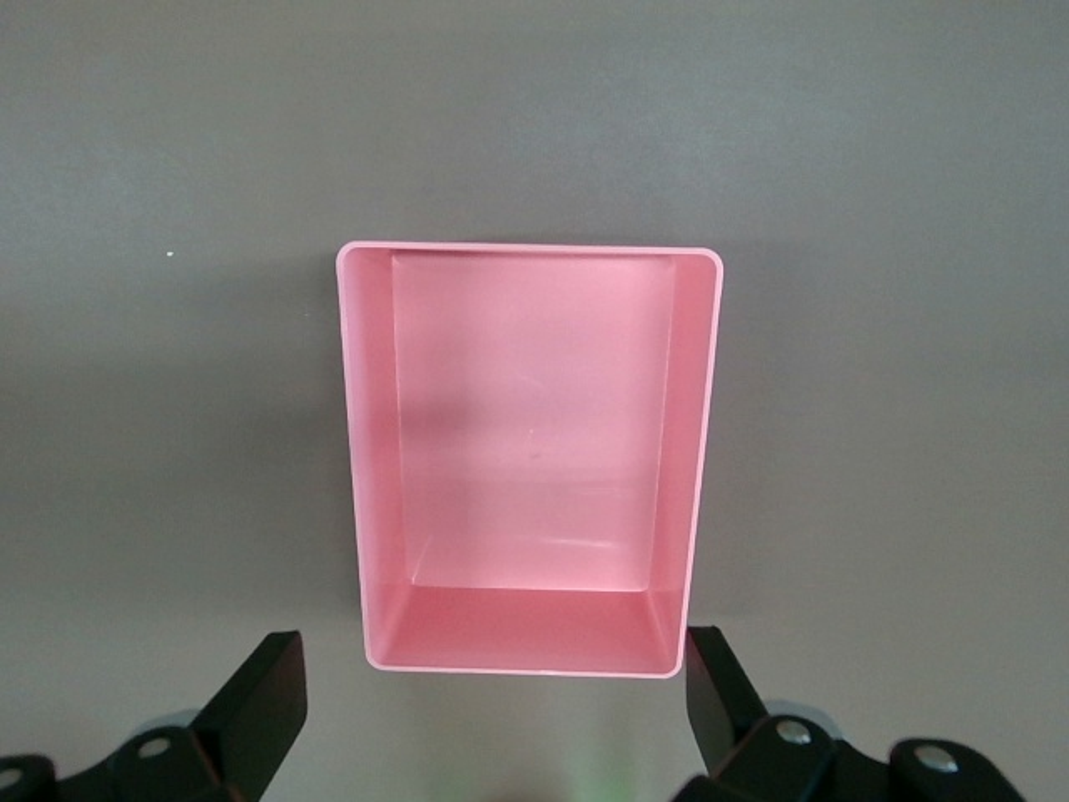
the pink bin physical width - 24.2 cm
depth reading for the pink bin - 52.2 cm
